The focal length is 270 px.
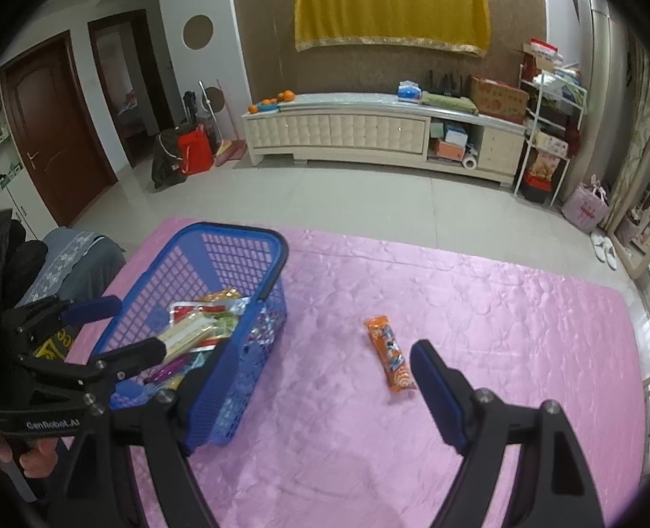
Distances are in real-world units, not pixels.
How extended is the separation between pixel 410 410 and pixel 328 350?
0.424 ft

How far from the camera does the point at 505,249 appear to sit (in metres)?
1.007

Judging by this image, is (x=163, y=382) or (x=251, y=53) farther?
(x=251, y=53)

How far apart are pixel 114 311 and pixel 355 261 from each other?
1.136 feet

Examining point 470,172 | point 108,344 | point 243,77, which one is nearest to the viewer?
point 108,344

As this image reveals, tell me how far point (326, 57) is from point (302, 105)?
18.19 inches

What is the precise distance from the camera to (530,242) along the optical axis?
1.016 metres

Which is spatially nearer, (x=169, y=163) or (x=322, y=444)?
(x=322, y=444)

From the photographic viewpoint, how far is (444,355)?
0.995 ft

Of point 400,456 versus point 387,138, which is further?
point 387,138

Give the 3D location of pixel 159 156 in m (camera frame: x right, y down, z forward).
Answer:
(-1.193, -0.786, 1.517)

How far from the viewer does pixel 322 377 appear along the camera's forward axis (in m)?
0.302

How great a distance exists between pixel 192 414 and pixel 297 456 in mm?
240

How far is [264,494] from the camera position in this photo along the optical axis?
20.3cm

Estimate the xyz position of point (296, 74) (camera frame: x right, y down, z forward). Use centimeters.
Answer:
(-19.3, -131.1, 147.0)

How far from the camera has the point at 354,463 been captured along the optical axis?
0.740 ft

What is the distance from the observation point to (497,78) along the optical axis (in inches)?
42.36

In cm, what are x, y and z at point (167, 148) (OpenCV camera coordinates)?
(-112.1, -83.2, 150.9)

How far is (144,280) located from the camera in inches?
10.83

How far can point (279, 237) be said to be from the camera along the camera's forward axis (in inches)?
11.38

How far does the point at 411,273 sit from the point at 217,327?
294 mm

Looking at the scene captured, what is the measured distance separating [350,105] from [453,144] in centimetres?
61.8

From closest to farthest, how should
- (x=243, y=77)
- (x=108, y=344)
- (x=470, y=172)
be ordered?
(x=108, y=344) < (x=470, y=172) < (x=243, y=77)
